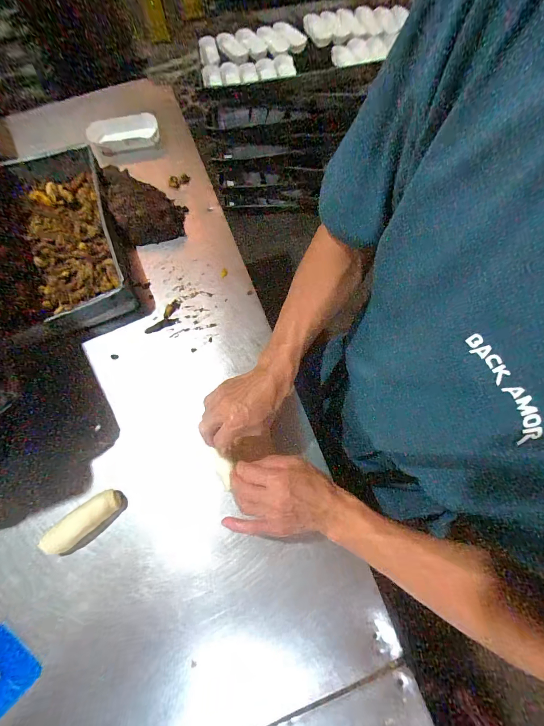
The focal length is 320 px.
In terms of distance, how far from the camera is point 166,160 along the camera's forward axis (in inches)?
28.34

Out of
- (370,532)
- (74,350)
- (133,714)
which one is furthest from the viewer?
(74,350)

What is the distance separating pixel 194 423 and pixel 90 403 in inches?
6.98

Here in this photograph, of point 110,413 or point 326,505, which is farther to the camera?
point 110,413

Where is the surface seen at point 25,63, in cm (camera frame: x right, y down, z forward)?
(-50.6, -61.6, 66.2)

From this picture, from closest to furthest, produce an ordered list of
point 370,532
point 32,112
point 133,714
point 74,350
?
1. point 370,532
2. point 133,714
3. point 74,350
4. point 32,112

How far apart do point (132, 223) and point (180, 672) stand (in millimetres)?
693

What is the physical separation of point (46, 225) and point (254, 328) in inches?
17.38

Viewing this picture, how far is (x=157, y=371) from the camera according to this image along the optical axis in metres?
0.532

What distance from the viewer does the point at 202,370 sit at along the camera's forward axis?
20.89 inches

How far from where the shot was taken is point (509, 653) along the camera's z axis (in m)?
0.268

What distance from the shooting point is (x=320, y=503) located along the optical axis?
0.371 meters

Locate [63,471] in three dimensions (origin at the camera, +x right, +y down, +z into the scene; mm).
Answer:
(-313, 163, 483)

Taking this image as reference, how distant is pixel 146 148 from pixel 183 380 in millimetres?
550

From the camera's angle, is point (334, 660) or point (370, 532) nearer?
point (370, 532)

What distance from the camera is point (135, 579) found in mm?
434

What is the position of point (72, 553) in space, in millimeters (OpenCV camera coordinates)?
(-277, 264, 446)

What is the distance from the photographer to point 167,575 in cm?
43.3

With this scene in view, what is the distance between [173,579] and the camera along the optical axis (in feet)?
1.413

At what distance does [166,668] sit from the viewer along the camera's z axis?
40.0 cm

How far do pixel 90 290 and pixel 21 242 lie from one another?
0.153 meters

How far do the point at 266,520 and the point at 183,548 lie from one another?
0.151 metres
